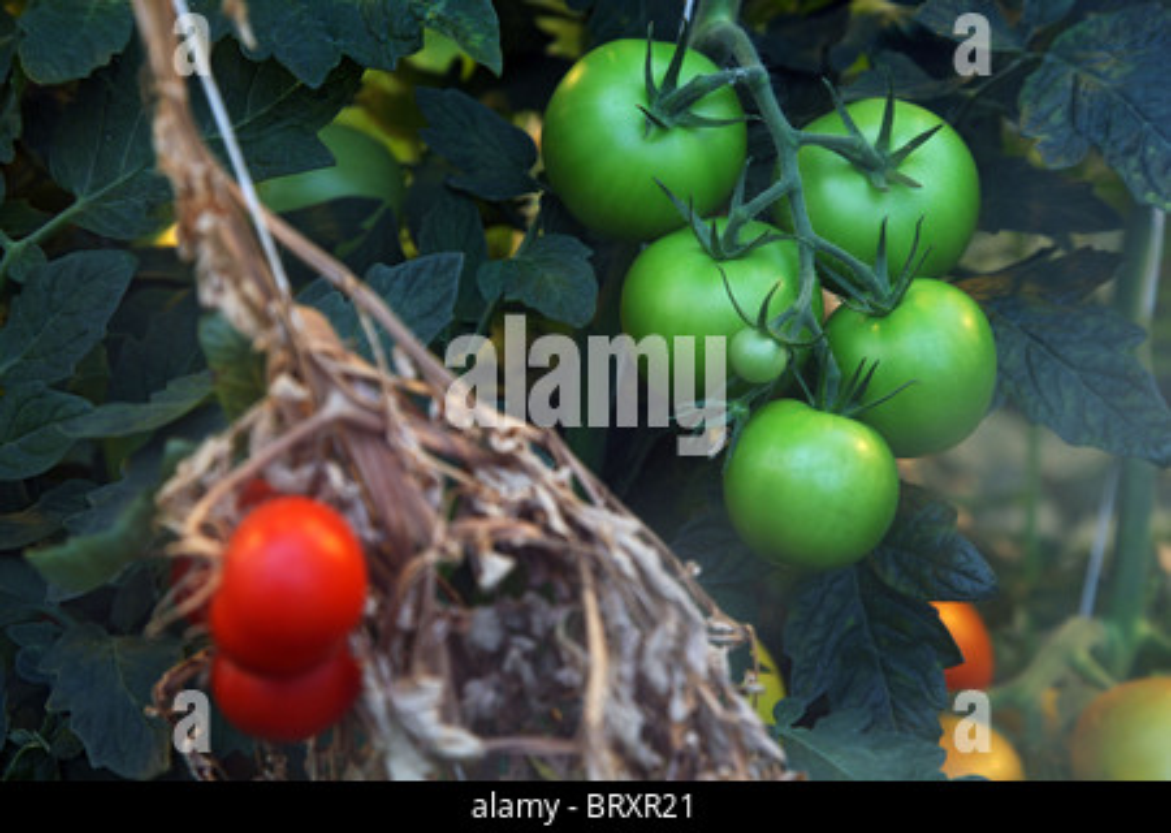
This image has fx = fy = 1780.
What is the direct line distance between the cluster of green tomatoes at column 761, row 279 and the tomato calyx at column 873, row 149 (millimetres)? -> A straight line from the cluster of green tomatoes at column 761, row 279 to the tomato calyx at column 873, row 149 would be 72 millimeters long.
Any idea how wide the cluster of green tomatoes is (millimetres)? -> The physical width of the cluster of green tomatoes comes out to 153 millimeters.
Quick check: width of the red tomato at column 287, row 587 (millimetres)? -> For the red tomato at column 287, row 587, the width is 54 millimeters.
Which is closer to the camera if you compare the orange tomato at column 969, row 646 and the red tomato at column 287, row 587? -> From the camera's viewpoint, the closer of the orange tomato at column 969, row 646 and the red tomato at column 287, row 587 is the red tomato.
